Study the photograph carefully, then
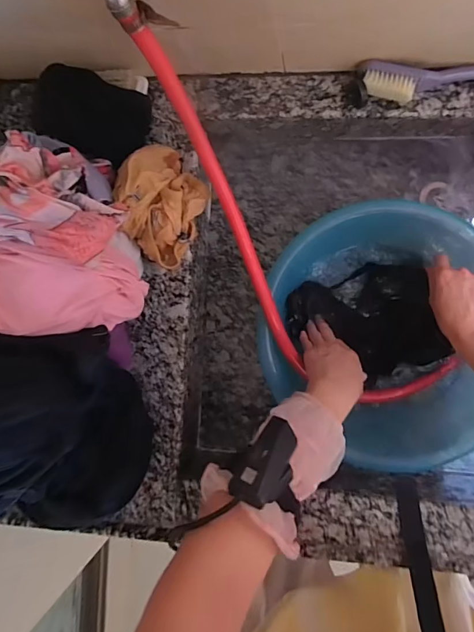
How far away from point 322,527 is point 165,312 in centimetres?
32.0

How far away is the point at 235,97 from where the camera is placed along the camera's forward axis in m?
0.507

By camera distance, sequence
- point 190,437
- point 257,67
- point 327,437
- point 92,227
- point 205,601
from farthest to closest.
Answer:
point 190,437 > point 257,67 > point 327,437 > point 92,227 > point 205,601

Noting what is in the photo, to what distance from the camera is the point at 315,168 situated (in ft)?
2.106

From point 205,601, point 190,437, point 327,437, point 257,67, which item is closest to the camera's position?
point 205,601

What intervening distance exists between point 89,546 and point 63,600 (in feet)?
0.963

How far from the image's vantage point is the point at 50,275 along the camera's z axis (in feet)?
1.300

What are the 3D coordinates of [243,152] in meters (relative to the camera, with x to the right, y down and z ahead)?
(0.011, -0.287, 0.669)

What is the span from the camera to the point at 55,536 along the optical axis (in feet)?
3.410

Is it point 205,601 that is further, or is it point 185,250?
point 185,250

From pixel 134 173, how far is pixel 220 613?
15.84 inches

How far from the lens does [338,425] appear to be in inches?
17.75

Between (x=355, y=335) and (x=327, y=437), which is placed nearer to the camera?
(x=327, y=437)

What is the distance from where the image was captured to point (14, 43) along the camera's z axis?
516 mm

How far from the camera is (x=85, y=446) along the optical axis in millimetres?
460

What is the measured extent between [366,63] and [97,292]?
410 mm

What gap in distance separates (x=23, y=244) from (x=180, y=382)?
9.92 inches

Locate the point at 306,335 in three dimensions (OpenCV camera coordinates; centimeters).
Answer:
(10.5, 2.4, 61.9)

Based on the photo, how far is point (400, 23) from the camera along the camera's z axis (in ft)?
1.500

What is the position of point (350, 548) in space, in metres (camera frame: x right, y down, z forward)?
(0.135, 0.265, 0.517)

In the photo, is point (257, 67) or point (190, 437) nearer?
point (257, 67)

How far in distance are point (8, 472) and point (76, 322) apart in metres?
0.135

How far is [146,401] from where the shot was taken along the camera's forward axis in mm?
549
